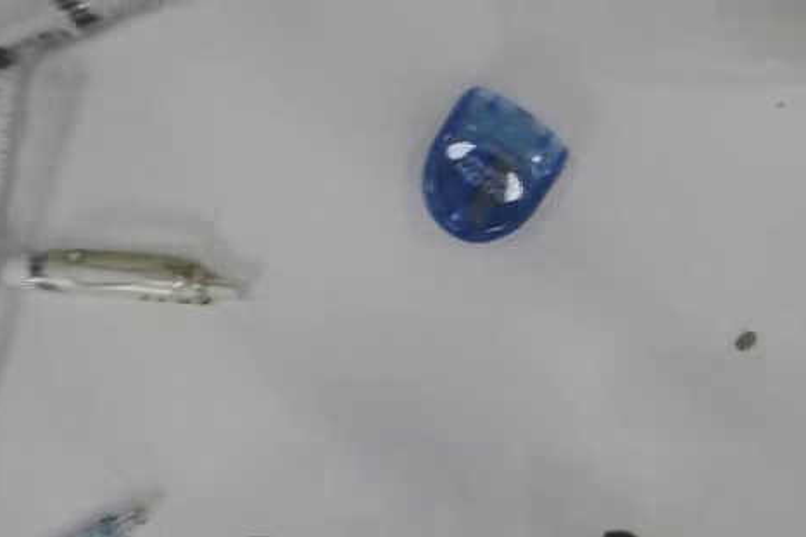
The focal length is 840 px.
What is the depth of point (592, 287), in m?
0.267
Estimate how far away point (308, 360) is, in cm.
27.6
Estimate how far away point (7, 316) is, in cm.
27.7
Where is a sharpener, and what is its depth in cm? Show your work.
Position in the image: (491, 164)
Endpoints: (444, 231), (528, 110)
Size in the image = √((528 - 444)² + (231 - 110)²) = 147 px
Actual size ≈ 4.3 cm
Depth = focal length × actual size / size in the image = 840 × 4.3 / 147 = 24.6 cm
